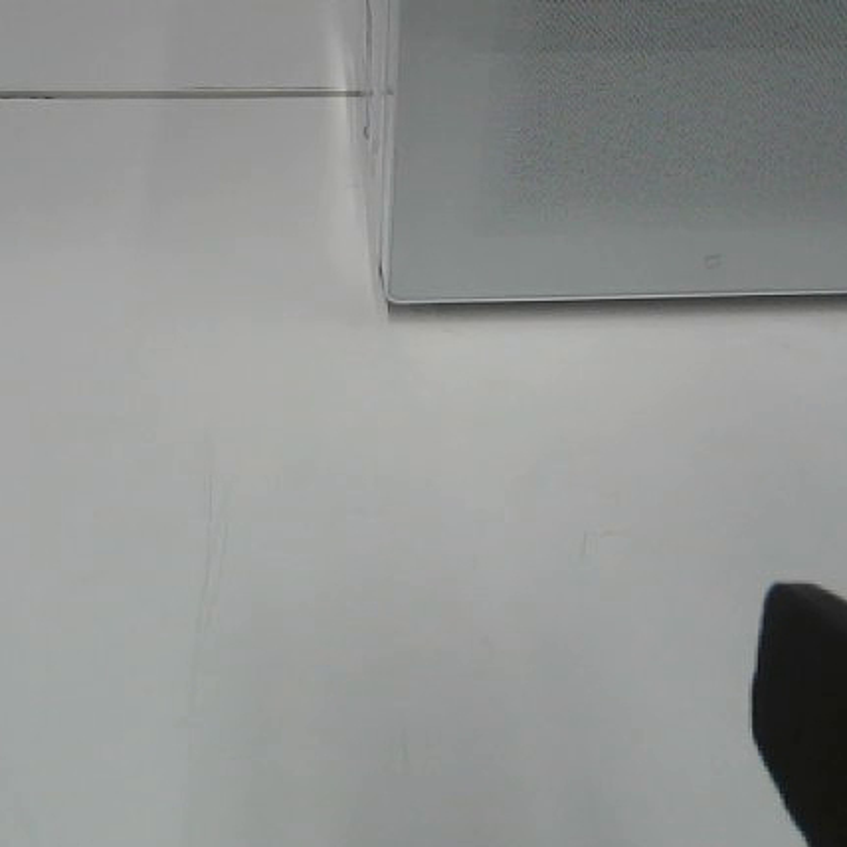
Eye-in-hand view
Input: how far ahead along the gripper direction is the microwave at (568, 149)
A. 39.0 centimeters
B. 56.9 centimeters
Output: A
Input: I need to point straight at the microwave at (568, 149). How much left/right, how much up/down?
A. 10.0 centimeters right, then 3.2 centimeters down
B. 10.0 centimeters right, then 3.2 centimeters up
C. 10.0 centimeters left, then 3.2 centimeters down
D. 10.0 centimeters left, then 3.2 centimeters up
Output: B
